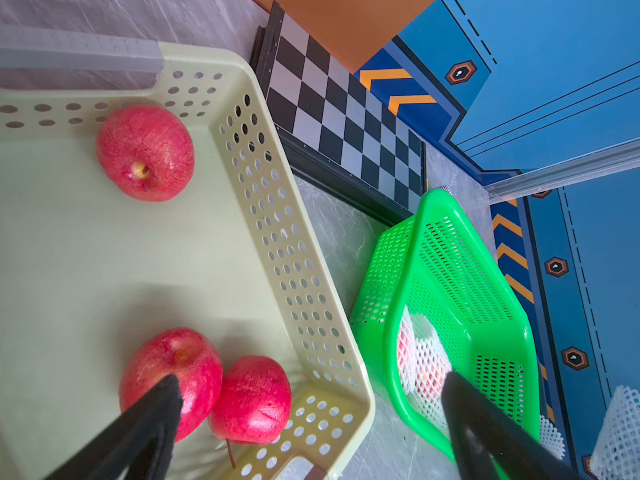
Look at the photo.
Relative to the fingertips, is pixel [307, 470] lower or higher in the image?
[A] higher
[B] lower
[B]
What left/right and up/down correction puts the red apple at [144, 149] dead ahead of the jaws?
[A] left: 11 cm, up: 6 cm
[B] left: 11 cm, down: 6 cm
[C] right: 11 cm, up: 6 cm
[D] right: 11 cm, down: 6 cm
[A]
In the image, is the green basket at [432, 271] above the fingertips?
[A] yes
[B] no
[A]
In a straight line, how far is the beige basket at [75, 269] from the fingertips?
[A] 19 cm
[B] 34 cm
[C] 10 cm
[A]
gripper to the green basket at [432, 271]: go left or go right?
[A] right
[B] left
[A]
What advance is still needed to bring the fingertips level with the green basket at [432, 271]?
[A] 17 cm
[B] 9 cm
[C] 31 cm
[C]
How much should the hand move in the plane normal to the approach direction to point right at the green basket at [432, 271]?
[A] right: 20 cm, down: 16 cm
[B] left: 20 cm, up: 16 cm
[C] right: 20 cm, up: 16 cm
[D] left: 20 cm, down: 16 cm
[A]
